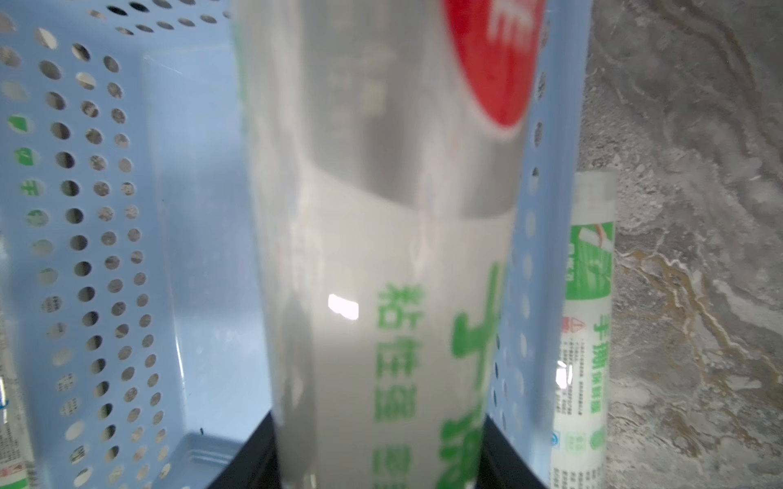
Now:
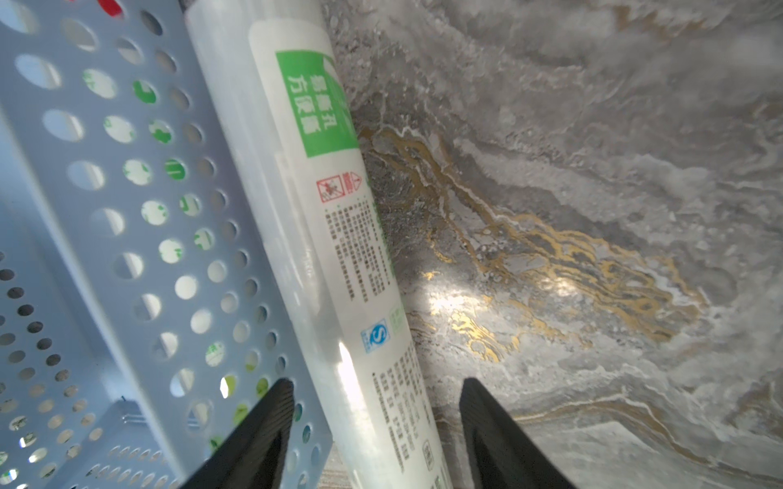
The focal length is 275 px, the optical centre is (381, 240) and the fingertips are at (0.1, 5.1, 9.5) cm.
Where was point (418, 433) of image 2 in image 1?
out of view
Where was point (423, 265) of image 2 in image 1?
[651, 367]
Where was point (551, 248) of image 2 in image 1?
[770, 377]
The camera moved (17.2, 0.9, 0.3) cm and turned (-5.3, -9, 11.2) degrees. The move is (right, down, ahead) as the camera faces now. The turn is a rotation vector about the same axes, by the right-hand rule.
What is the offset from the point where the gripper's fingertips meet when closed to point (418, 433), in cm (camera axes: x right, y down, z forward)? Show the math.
In image 1: out of view, so can't triangulate
Estimated depth ≈ 12.6 cm
Right of the camera ≈ 1.7 cm
Down from the camera ≈ 8.3 cm
Offset = (right, down, depth) - fingertips = (1.7, 8.3, 12.6) - (0.1, 5.1, 9.5) = (1.6, 3.2, 3.1) cm
Is that point where the fingertips would close? no
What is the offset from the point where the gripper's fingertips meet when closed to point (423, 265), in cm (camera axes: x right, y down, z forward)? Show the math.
In image 1: (651, 367)
Lens distortion: small
Corrected for the turn = (651, 367) rotated by (5.3, 9, -11.2) degrees = (763, 292)
Parallax in x = 763 - 423 = 340 px
Pixels from centre = 763 - 381 = 382 px
Depth = (focal length * move right - pixels from centre * move ahead) / parallax = (275 * 17.2 - 382 * 0.3) / 340 = (4730 - 114.6) / 340 = 4615.4 / 340 = 13.6 cm
Right of the camera = (x - centre x) * depth / focal length = (423 - 381) * 13.6 / 275 = 2.1 cm
Down from the camera = (y - centre y) * depth / focal length = (265 - 240) * 13.6 / 275 = 1.2 cm
Offset = (right, down, depth) - fingertips = (2.1, 1.2, 13.6) - (0.1, 5.1, 9.5) = (2.0, -3.9, 4.1) cm
Is that point where the fingertips would close? no
